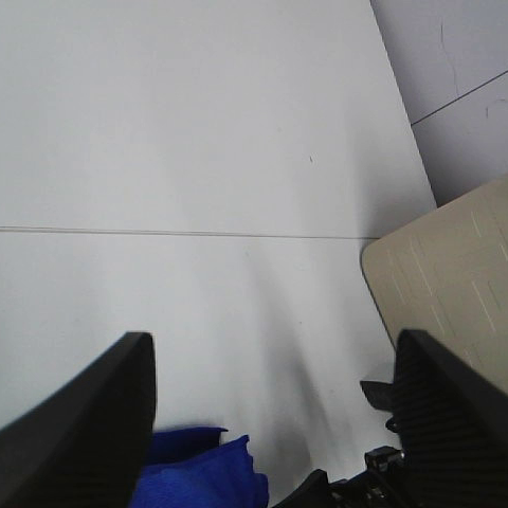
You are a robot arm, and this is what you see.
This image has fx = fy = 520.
How much must you move, and which ways, to put your fingers on the towel at pixel (202, 466)? [cm] Reply in plain English. 4.3 cm to the left, 18.6 cm down and 15.9 cm forward in the gripper frame.
